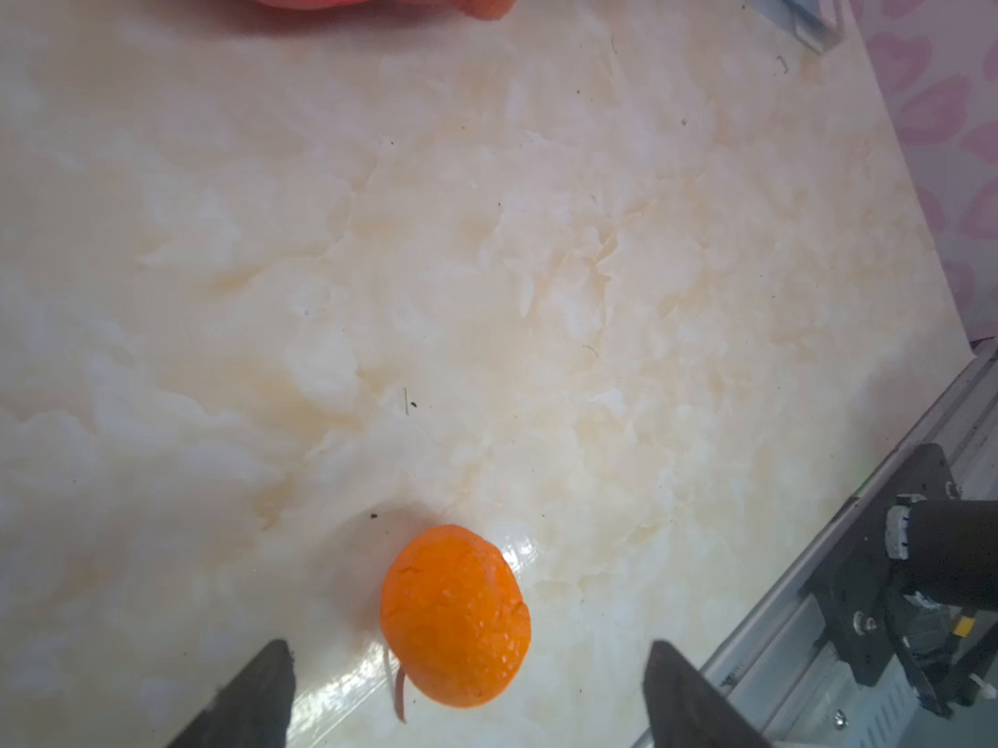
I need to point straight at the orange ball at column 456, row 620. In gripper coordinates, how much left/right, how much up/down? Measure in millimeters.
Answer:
2 millimeters to the left, 25 millimeters down
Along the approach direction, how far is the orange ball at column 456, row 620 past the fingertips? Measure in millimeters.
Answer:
32 millimeters
